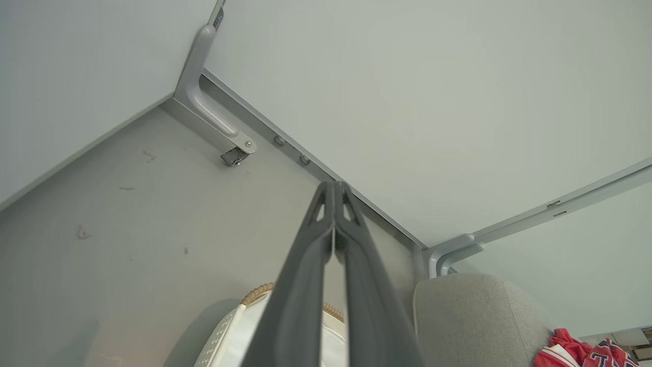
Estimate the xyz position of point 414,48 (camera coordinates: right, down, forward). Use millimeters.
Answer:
(179, -256, 501)

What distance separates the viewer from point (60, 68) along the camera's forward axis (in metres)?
0.228

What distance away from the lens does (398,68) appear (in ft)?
1.741

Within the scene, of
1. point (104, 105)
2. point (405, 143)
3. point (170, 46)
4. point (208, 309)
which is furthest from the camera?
point (405, 143)

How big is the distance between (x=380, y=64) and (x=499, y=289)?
0.553 m

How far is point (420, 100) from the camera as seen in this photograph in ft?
1.862

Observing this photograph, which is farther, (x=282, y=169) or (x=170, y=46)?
(x=282, y=169)

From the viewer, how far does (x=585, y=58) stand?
0.450 m

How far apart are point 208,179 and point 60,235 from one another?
0.851ft

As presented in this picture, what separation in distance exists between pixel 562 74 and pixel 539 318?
0.507 meters

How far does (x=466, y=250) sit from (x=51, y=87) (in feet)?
3.444

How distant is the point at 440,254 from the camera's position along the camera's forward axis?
879 millimetres

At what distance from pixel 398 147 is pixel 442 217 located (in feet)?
1.013

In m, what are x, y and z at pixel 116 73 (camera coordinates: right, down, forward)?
(-0.270, -0.130, 0.309)

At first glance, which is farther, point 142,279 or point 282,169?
point 282,169

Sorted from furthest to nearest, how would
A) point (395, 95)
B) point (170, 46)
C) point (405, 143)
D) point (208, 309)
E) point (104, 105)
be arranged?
point (405, 143) > point (395, 95) > point (208, 309) > point (170, 46) > point (104, 105)

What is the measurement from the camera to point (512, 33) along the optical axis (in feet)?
1.478

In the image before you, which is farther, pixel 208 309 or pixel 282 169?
pixel 282 169

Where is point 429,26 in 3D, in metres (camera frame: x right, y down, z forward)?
(0.196, -0.284, 0.471)

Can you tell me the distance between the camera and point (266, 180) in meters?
0.666

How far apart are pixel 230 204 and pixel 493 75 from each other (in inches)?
24.62

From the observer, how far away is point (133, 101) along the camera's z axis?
393 mm

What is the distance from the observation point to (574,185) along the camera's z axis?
2.083ft
